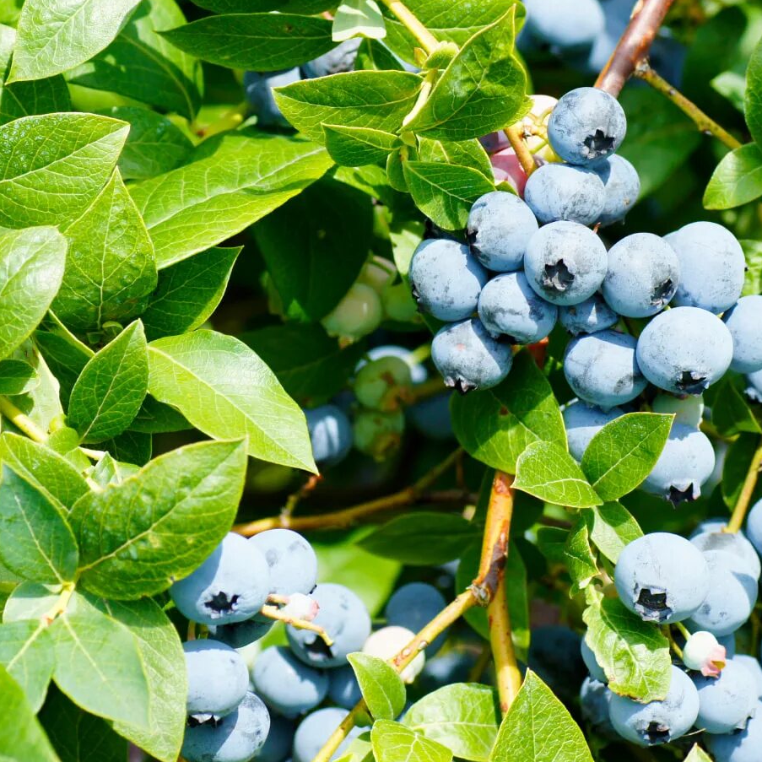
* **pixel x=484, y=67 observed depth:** 28.0 cm
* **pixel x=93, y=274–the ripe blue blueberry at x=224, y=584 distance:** 5.1 cm
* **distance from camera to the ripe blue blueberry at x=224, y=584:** 27.2 cm
